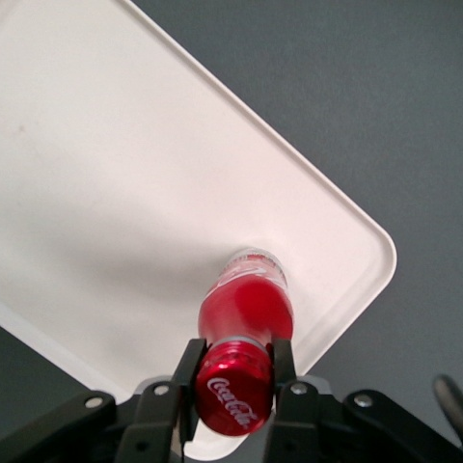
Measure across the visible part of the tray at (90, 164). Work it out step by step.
True span ≈ 25.5 cm
Edges: (10, 332), (229, 90)
Span in pixels = √((229 − 10)² + (332 − 90)²) = 326 px
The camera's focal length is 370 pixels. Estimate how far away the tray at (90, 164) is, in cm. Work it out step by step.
Distance = focal length × true span / span in pixels = 370 × 25.5 / 326 = 28.9 cm
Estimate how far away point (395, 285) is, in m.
0.312
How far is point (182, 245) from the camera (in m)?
0.293
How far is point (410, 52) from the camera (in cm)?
28.6
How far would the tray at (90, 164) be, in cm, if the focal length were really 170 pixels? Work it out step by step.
Distance = focal length × true span / span in pixels = 170 × 25.5 / 326 = 13.3 cm
